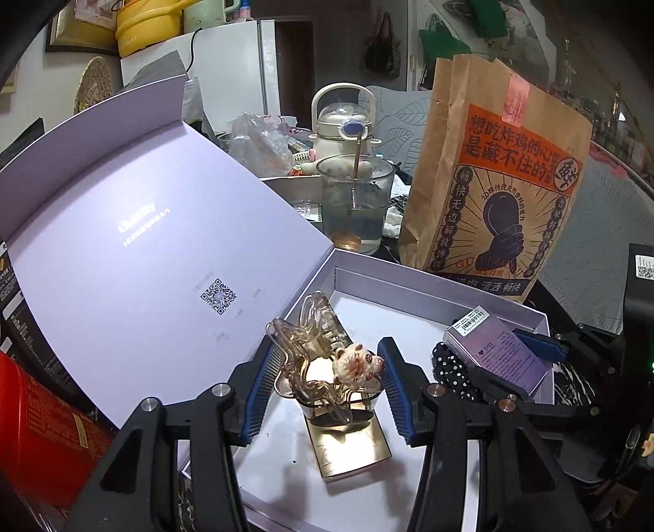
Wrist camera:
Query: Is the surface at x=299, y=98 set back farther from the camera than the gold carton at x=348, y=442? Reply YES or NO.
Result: YES.
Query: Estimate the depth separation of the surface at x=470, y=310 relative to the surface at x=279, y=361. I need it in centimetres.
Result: 10.6
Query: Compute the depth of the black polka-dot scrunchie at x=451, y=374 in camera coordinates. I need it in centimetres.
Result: 17.5
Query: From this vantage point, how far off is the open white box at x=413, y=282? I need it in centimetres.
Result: 21.7
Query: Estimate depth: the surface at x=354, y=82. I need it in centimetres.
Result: 201.7
